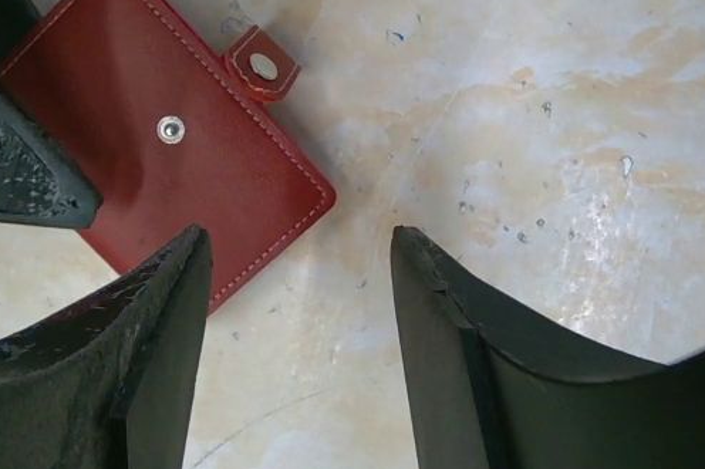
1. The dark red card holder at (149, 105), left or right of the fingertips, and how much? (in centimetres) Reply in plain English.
It comes to 5.2 cm left.
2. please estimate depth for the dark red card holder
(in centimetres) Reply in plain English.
It's roughly 20.2 cm from the lens.
